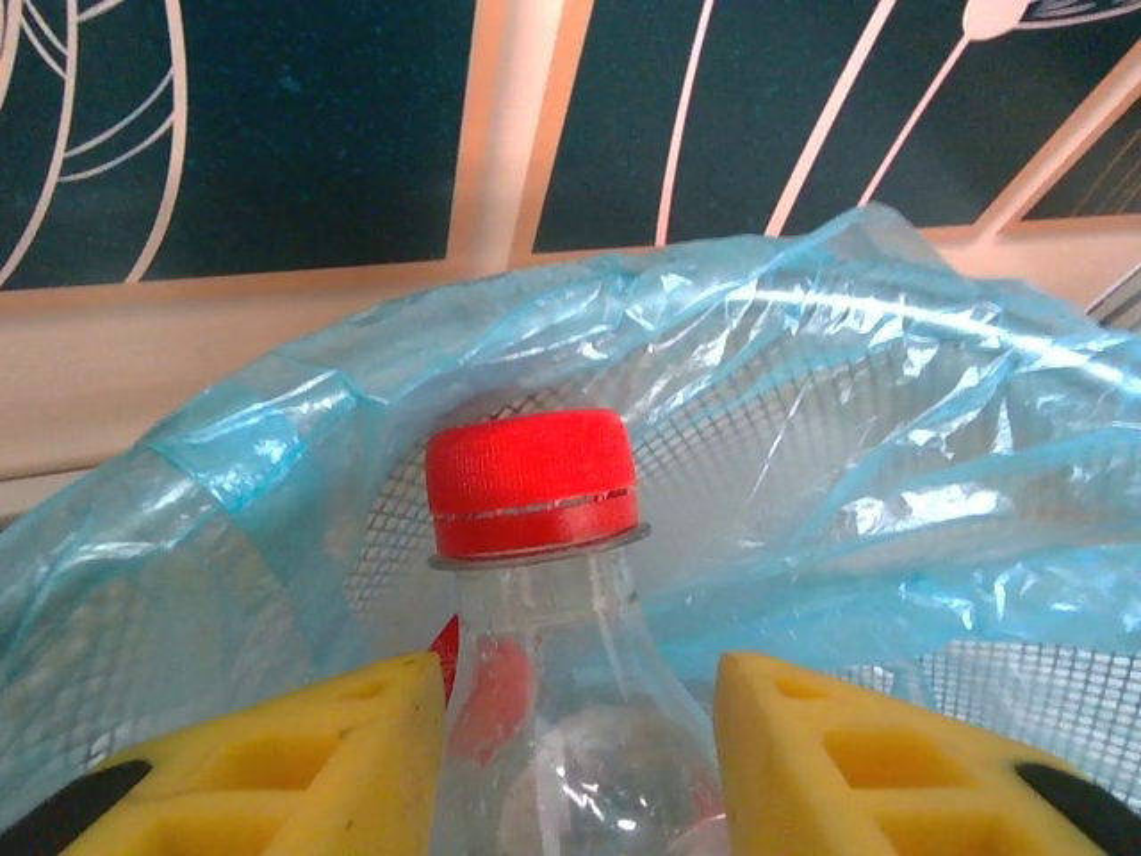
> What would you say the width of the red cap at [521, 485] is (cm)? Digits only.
1.8
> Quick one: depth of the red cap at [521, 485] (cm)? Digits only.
9.1
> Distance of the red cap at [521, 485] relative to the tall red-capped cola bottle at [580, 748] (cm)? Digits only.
3.6
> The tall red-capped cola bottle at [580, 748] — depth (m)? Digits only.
0.094
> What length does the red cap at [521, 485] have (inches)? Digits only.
1.1
